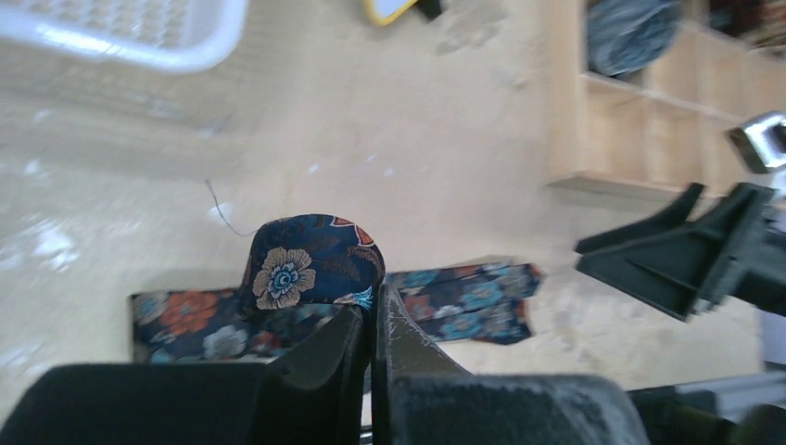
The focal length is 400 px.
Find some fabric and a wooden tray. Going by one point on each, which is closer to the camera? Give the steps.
Fabric: at (631, 25), depth ≈ 41.2 cm
Wooden tray: at (637, 141), depth ≈ 47.0 cm
Depths: 41.2 < 47.0
Closer to the camera: fabric
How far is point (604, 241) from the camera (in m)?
0.375
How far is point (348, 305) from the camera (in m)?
0.122
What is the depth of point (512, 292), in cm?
39.1
